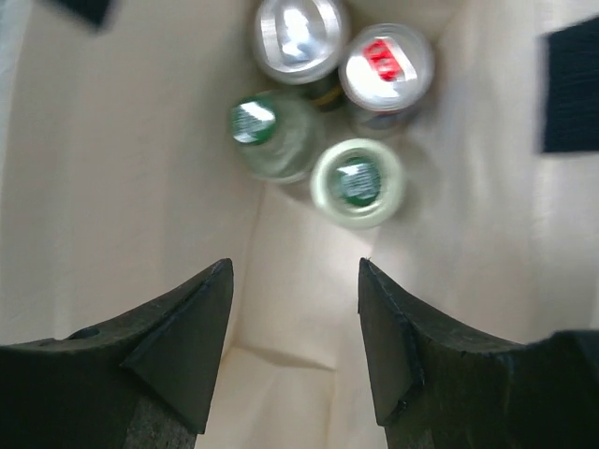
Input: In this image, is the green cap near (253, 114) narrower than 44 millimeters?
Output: Yes
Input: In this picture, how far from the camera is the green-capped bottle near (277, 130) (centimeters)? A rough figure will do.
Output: 20 centimeters
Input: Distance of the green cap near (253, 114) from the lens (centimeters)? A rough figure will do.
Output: 20 centimeters
